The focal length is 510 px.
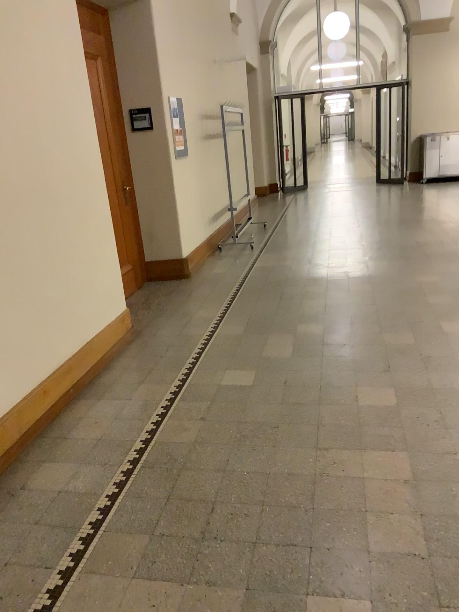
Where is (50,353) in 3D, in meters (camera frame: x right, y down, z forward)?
(-1.01, 0.31, 2.88)

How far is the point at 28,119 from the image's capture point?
2.74m

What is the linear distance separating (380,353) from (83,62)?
107 inches

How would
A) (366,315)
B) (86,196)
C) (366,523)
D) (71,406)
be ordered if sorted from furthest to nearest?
(366,315)
(86,196)
(71,406)
(366,523)

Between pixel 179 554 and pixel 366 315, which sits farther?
pixel 366 315

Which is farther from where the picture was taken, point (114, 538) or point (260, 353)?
point (260, 353)

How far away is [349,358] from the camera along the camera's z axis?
3.22m

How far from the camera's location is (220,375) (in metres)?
3.18

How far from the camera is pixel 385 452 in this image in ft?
7.46

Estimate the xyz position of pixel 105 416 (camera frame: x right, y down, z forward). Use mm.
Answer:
(-682, 646, 2820)

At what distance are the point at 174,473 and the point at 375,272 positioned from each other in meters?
3.26

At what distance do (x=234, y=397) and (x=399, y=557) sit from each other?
1.33m

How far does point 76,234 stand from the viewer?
321cm

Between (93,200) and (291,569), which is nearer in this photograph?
(291,569)

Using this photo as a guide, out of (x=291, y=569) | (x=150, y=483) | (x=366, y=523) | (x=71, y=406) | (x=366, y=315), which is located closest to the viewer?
(x=291, y=569)

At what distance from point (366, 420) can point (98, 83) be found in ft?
10.3

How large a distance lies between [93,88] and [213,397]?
2393 millimetres

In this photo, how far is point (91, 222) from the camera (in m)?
3.41

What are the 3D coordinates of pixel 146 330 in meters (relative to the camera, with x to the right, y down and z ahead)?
(-0.66, 0.24, 4.04)

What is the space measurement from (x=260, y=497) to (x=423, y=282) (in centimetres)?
306

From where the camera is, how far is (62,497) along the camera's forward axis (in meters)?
2.19

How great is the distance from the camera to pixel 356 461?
2234 mm

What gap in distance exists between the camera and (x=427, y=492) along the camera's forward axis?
2006mm
